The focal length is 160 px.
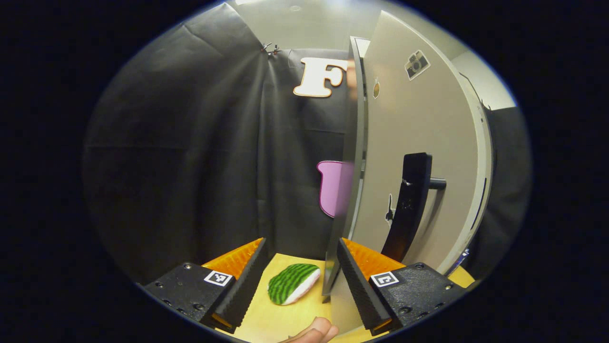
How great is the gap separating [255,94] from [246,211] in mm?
596

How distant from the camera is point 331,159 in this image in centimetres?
60.9

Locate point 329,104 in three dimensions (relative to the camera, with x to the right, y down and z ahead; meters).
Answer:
(0.103, -0.330, 0.561)

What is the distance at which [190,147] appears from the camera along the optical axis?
13.00 inches

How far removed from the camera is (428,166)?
8.0 centimetres

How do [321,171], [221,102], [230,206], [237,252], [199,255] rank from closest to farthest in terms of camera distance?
[237,252] → [199,255] → [221,102] → [230,206] → [321,171]

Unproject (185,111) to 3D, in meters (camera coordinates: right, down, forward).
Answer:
(-0.327, -0.195, 0.284)

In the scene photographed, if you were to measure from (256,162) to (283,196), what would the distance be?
217 millimetres

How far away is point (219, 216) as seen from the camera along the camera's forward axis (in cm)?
46.5

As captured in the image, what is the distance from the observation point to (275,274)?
579mm

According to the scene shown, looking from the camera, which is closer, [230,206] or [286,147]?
[230,206]

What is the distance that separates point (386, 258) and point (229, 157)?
560 millimetres

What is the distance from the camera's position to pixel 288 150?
636 millimetres

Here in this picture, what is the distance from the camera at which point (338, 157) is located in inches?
23.69

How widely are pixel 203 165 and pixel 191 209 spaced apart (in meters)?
0.16

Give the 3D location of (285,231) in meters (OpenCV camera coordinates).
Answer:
(-0.100, 0.331, 0.722)

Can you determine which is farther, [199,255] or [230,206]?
[230,206]

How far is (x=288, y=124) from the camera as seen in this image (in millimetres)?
612

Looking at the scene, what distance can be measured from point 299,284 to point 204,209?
440 millimetres

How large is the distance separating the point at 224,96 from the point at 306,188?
1.780ft

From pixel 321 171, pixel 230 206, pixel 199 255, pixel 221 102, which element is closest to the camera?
pixel 199 255

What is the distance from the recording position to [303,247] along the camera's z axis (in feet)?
2.37

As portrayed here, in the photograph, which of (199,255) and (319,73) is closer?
(199,255)
